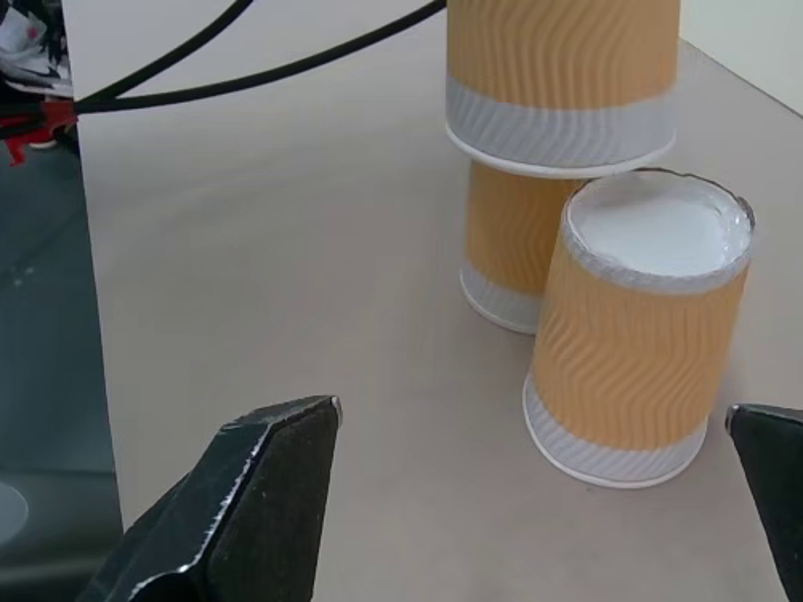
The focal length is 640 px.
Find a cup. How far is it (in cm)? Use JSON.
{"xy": [651, 255], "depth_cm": 16.4}
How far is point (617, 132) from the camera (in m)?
0.182
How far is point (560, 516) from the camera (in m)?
0.205
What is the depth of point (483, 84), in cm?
18.2
